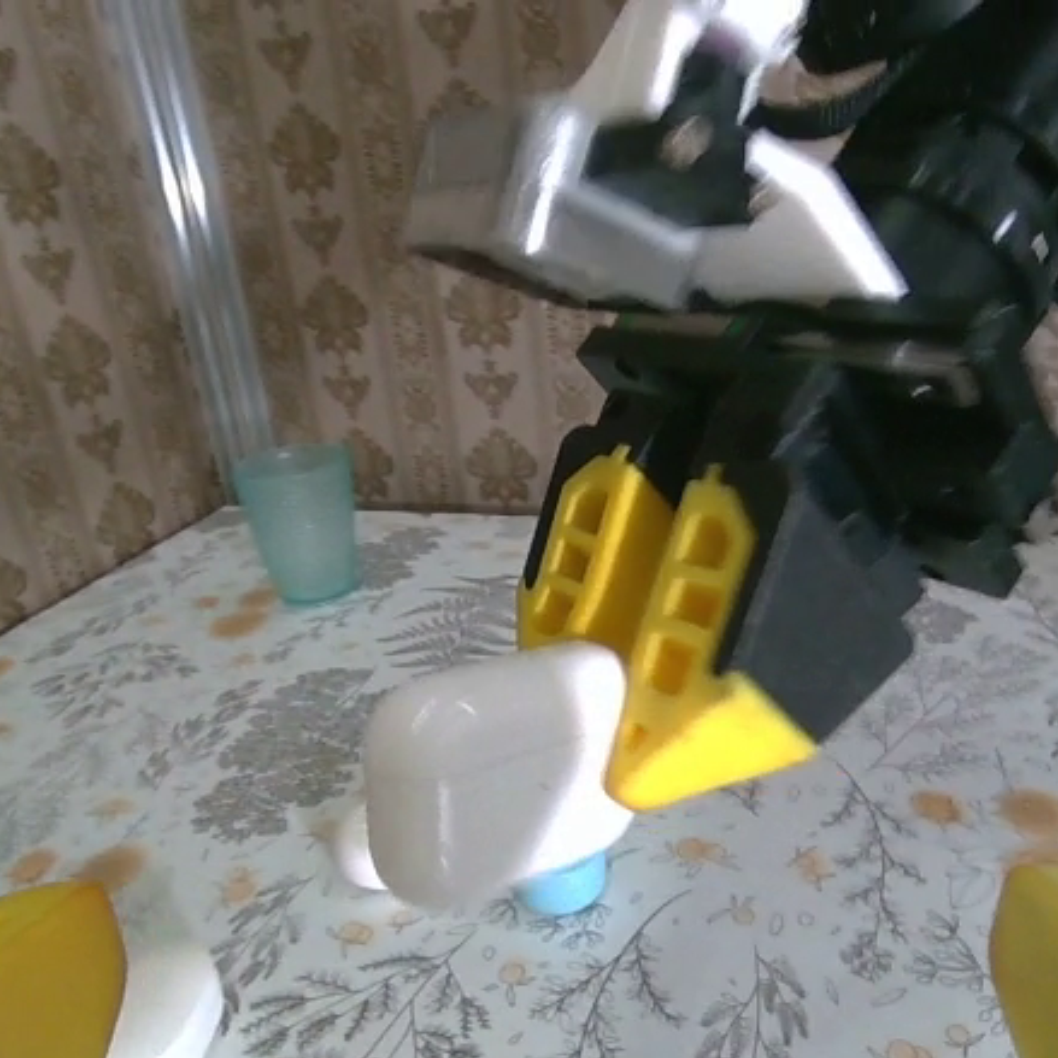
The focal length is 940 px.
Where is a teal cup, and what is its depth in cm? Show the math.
Pixel: (295, 488)
Edges: (291, 446), (303, 603)
Size in pixels = sqrt((303 - 291)^2 + (603 - 446)^2) = 157 px
Real size ≈ 11.2 cm
Depth = focal length * real size / size in pixels = 940 * 11.2 / 157 = 67.1 cm
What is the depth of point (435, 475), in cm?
85.2
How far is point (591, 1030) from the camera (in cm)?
31.6
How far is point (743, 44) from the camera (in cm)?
14.2
